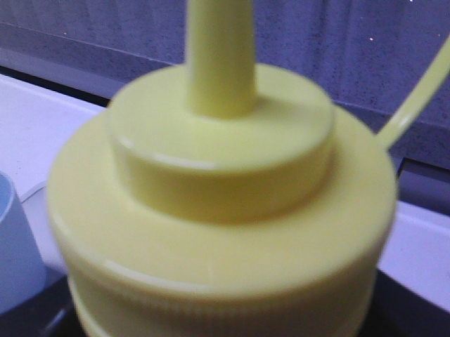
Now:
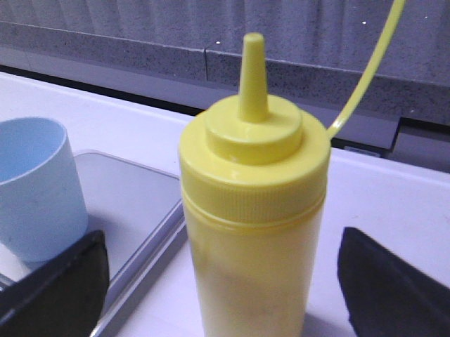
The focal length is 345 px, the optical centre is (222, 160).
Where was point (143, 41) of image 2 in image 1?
[128, 52]
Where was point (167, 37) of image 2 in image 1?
[155, 48]
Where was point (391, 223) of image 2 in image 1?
hidden
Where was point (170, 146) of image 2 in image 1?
hidden
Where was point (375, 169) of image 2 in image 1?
hidden
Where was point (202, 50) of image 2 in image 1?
hidden
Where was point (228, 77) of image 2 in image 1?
hidden
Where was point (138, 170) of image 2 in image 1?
hidden
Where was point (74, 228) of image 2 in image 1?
[28, 293]
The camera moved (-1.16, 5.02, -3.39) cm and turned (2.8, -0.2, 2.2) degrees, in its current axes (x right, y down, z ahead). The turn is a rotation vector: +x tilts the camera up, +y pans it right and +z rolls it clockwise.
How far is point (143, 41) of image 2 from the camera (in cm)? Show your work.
In image 1: (128, 52)
Lens distortion: small
Without the rotation = (128, 52) rotated by (-2.8, 0.2, -2.2) degrees = (127, 74)
Disparity in y = 74 - 41 = 33 px
Pixels from centre = 74 - 160 = -86 px
Depth = (focal length * move down - pixels from centre * move ahead) / disparity = (345 * 5.02 - (-86) * (-3.39)) / 33 = (1731.9 - 291.54) / 33 = 1440.36 / 33 = 43.6 cm
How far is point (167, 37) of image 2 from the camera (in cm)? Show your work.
In image 1: (155, 48)
Lens distortion: small
Without the rotation = (155, 48) rotated by (-2.8, 0.2, -2.2) degrees = (153, 69)
Disparity in y = 69 - 37 = 32 px
Pixels from centre = 69 - 160 = -91 px
Depth = (focal length * move down - pixels from centre * move ahead) / disparity = (345 * 5.02 - (-91) * (-3.39)) / 32 = (1731.9 - 308.49) / 32 = 1423.41 / 32 = 44.5 cm
